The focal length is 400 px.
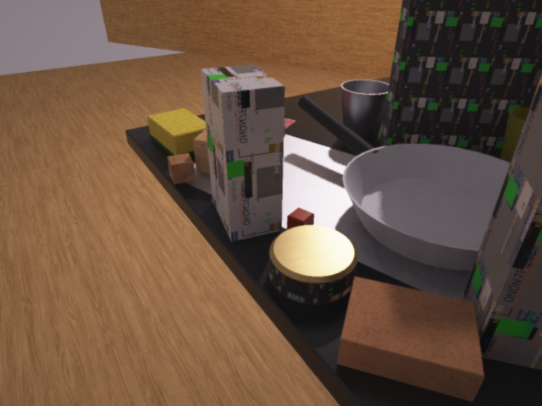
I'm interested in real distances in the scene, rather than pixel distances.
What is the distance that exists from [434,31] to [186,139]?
1.259 feet

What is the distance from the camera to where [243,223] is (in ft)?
1.440

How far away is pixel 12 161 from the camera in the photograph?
2329 millimetres

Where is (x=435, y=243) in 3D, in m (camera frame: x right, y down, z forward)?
(0.155, 0.038, 0.373)

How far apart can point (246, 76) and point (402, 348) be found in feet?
0.938

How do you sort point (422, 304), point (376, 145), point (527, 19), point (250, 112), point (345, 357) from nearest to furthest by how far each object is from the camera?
1. point (345, 357)
2. point (422, 304)
3. point (250, 112)
4. point (527, 19)
5. point (376, 145)

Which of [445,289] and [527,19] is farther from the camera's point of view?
[527,19]

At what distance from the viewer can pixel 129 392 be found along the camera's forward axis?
43.96 inches

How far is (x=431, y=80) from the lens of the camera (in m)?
0.573

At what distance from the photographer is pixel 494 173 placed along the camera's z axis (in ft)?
1.717

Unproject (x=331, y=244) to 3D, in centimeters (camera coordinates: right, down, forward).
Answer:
(5.9, 4.1, 38.8)

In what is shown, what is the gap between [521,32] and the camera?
1.743ft

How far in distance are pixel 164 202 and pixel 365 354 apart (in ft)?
5.788

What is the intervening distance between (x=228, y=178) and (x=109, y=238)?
4.827 feet

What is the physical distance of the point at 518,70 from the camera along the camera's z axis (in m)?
0.557

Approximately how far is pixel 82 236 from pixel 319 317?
1.618 metres

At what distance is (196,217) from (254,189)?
4.53 inches

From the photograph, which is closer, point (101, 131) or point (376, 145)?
point (376, 145)

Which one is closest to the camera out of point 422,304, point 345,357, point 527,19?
point 345,357

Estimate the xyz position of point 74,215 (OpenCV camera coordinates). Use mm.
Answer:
(-918, 58, 1862)

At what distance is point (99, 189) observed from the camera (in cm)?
205.9

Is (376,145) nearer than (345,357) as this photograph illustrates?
No

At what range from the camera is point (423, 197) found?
52.0cm
